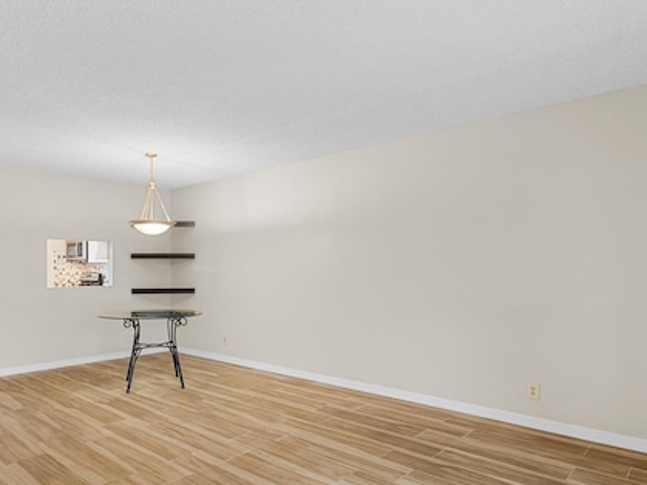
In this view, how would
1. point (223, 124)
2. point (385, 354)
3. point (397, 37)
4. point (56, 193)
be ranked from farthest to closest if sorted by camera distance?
point (56, 193), point (385, 354), point (223, 124), point (397, 37)

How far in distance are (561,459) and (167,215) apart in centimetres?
574

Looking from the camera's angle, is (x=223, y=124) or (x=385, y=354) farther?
(x=385, y=354)

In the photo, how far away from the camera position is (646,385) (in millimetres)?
3385

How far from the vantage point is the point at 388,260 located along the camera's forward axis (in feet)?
15.4

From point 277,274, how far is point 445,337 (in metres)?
2.20

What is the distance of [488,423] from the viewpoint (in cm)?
387

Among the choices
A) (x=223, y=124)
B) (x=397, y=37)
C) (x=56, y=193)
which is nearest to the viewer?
(x=397, y=37)

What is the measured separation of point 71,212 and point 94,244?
666 mm

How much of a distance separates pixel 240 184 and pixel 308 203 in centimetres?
122

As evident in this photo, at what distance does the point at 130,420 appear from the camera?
3.73 metres

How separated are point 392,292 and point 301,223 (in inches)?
55.9

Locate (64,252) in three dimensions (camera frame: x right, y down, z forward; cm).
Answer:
(-357, 14, 601)

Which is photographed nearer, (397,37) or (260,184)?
(397,37)

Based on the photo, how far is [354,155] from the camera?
497cm

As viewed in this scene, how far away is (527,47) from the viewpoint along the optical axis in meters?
2.79

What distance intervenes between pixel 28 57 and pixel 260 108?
63.6 inches

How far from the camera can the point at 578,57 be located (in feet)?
9.73

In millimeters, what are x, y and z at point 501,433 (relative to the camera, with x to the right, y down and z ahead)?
(1344, 1462, 3649)

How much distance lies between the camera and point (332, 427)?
147 inches

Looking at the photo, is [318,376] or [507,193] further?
[318,376]

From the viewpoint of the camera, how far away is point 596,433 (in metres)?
3.53

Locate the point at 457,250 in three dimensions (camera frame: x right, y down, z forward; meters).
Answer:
(1.19, 0.08, 4.25)
